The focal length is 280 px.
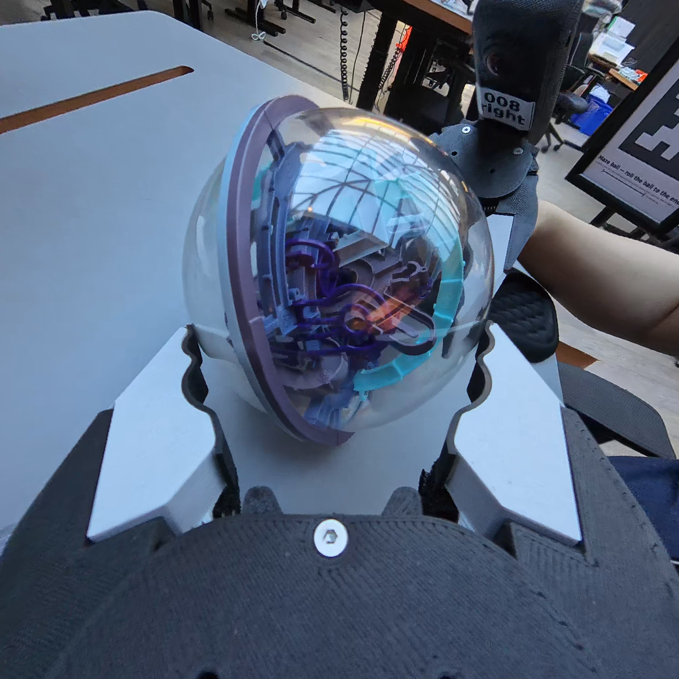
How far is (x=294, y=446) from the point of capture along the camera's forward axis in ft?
0.616

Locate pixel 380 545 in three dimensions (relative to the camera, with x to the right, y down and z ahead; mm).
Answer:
(7, 36, 49)

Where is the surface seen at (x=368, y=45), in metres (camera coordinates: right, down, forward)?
(0.329, -3.310, 3.211)

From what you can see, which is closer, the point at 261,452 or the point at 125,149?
the point at 261,452

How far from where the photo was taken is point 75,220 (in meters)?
0.233

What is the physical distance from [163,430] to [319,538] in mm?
50

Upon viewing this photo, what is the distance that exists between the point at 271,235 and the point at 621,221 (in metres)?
3.633

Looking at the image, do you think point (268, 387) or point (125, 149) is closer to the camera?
point (268, 387)

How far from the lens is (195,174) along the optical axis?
0.999 feet

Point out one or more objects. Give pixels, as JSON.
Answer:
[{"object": "purple seam ring", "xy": [242, 257]}, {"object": "clear maze ball", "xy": [338, 272]}]

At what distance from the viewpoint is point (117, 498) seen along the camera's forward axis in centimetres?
6.0

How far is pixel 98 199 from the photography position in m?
0.251

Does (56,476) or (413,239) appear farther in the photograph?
(413,239)

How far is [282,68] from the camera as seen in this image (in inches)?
101.94

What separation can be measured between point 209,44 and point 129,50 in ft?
0.503

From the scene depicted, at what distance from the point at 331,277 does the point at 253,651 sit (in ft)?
0.301

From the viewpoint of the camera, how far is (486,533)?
6.1 cm

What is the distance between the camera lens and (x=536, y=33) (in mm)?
128
